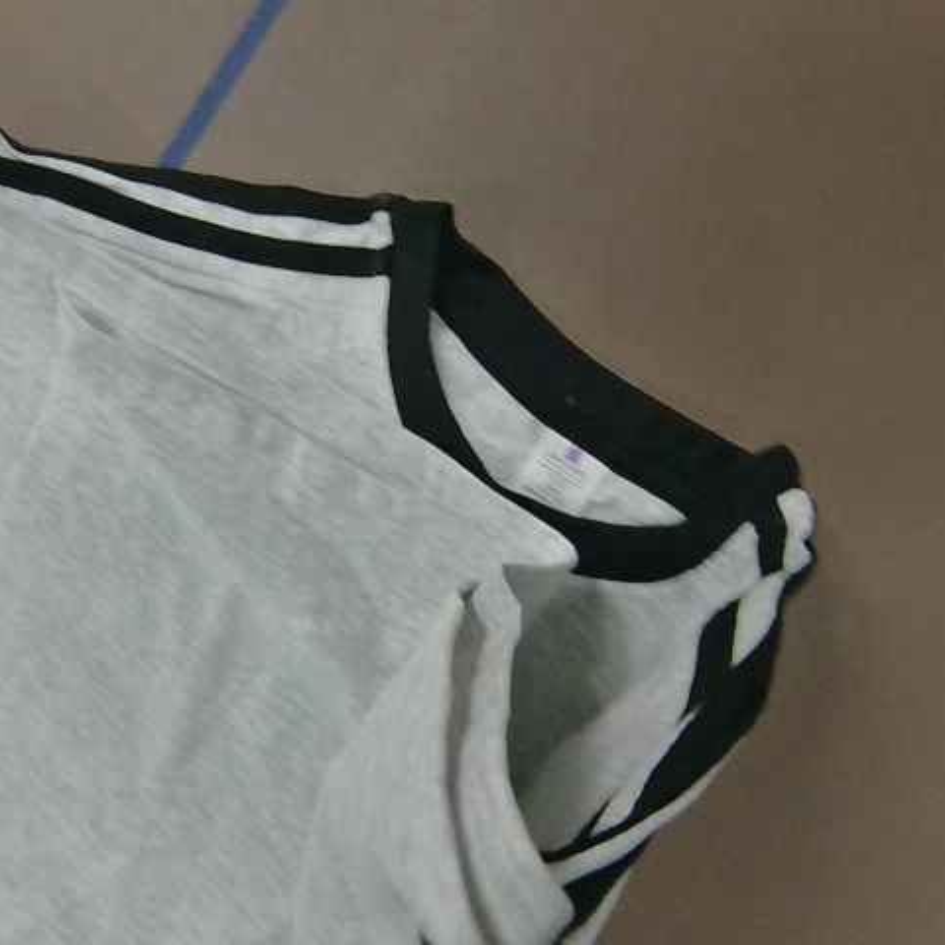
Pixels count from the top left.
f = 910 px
the small white label z distance from camera = 31.4cm
width of the small white label in scene = 2.4cm
